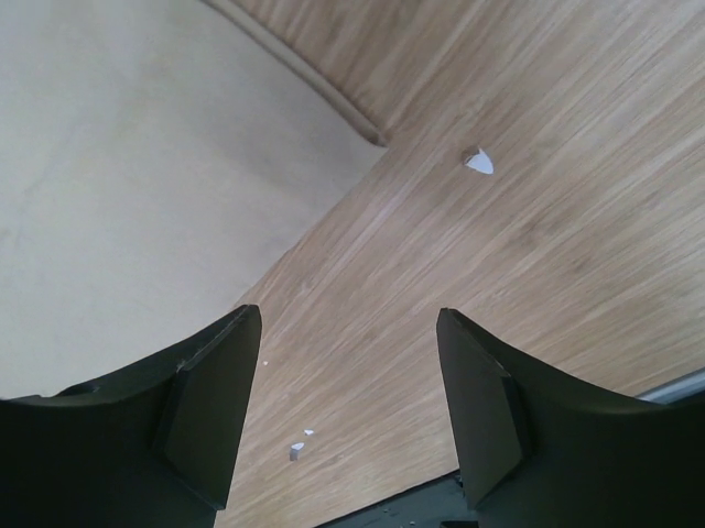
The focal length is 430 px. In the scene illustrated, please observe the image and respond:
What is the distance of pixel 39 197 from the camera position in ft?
0.770

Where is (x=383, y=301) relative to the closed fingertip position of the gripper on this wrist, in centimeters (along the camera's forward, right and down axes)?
(7.5, 1.8, 0.2)

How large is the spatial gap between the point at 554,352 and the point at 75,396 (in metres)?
0.212

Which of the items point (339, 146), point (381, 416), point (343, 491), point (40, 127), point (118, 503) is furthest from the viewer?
point (343, 491)

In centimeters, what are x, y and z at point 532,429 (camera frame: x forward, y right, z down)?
(7.1, 3.0, 2.8)

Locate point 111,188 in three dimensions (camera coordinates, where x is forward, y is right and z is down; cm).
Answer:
(21.8, -12.4, -3.8)

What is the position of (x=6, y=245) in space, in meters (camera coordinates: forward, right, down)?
(0.269, -0.219, -0.011)

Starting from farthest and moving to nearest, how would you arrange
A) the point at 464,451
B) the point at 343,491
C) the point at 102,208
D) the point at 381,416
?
the point at 343,491 > the point at 381,416 > the point at 102,208 > the point at 464,451

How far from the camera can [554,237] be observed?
17.9cm

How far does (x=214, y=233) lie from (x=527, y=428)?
18.5 centimetres

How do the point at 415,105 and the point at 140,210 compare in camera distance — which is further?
the point at 140,210

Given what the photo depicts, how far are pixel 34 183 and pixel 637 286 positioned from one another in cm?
30.1

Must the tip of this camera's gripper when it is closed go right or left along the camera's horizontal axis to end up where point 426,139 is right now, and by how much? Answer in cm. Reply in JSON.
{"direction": "right", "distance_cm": 3.1}

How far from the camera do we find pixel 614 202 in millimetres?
164

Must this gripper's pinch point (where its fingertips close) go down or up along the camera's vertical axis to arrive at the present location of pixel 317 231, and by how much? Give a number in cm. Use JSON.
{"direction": "up", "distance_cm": 3.3}

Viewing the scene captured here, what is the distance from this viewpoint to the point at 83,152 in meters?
0.208

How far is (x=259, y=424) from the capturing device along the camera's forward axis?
0.337 metres

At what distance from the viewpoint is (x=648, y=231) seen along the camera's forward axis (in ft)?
0.550

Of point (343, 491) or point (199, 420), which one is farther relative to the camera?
point (343, 491)

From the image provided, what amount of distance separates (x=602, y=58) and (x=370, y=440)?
273 mm

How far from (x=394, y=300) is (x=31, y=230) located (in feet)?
0.717

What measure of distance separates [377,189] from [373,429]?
0.191 meters

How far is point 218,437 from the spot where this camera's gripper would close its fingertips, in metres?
0.059

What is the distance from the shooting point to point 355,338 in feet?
0.811

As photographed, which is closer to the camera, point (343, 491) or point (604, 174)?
point (604, 174)

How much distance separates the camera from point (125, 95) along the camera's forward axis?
0.184 m

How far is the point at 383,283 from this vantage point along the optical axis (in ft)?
0.709
